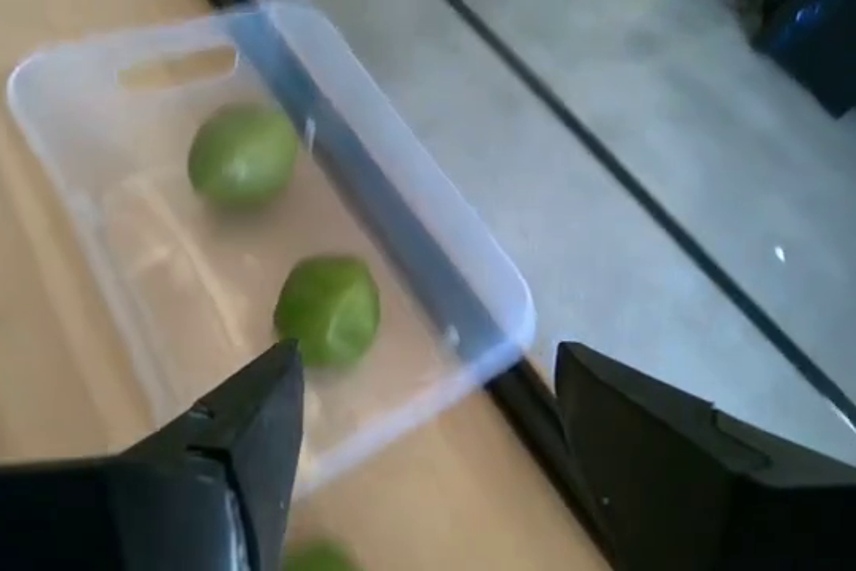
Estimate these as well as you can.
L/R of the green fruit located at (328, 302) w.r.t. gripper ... Left.
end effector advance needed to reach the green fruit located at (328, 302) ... 4 inches.
